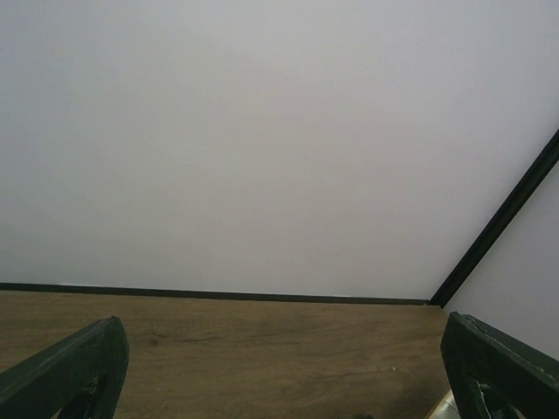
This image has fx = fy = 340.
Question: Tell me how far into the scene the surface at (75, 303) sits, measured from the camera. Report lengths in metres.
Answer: around 0.501 metres

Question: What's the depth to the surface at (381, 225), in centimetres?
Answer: around 72.3 centimetres

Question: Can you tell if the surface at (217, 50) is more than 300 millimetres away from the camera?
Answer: yes

